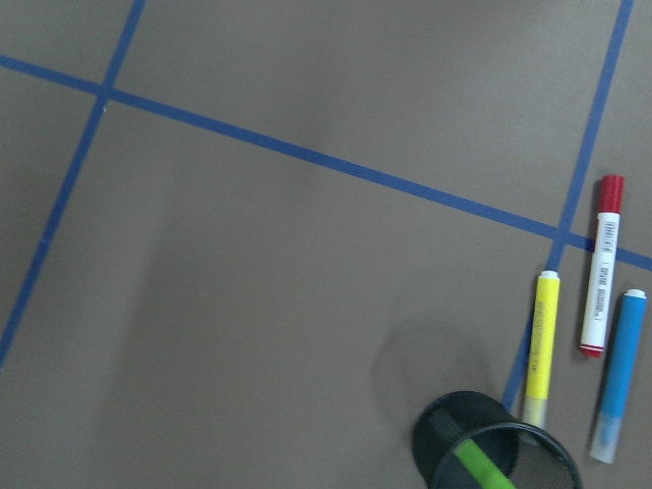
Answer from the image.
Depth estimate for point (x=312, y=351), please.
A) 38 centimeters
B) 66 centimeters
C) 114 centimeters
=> A
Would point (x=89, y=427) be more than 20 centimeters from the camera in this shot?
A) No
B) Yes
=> B
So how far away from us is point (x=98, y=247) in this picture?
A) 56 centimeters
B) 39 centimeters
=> B
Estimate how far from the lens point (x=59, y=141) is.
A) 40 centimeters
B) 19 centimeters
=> A
